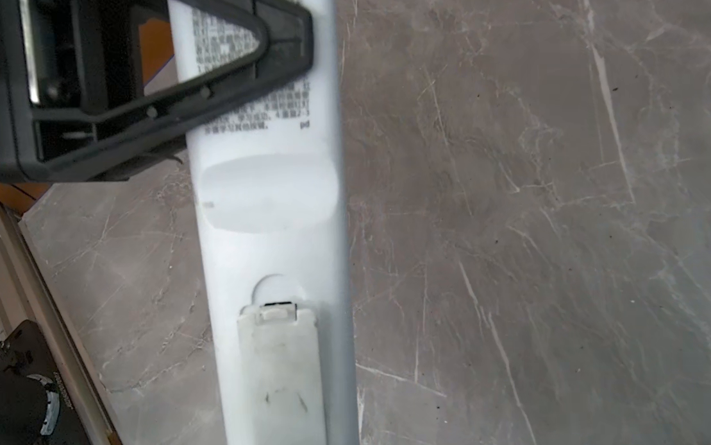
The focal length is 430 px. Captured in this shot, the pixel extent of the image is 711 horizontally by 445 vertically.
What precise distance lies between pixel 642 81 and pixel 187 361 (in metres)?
0.404

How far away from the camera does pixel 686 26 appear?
37.0cm

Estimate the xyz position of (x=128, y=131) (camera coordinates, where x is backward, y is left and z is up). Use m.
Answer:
(-0.110, 0.060, 0.022)

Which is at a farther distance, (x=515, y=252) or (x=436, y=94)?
(x=436, y=94)

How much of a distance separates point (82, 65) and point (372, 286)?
254 millimetres

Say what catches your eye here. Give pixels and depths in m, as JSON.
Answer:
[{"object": "small white rectangular battery cover", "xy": [283, 395], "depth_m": 0.134}]

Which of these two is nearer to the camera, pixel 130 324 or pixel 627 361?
pixel 627 361

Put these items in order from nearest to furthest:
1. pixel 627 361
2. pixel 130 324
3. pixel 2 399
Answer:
pixel 627 361
pixel 2 399
pixel 130 324

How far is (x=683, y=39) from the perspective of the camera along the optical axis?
1.197ft

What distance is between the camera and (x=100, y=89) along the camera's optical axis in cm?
11.6

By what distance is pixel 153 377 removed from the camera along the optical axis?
34.4cm

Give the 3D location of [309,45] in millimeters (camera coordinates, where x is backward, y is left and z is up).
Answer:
(-125, 14, 45)

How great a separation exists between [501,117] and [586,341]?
0.573ft

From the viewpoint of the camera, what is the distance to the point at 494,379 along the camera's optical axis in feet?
0.930

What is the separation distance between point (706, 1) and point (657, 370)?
267 millimetres

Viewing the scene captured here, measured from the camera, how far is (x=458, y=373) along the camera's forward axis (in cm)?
29.0

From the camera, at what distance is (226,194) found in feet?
0.431

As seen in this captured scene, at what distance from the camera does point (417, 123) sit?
1.292ft
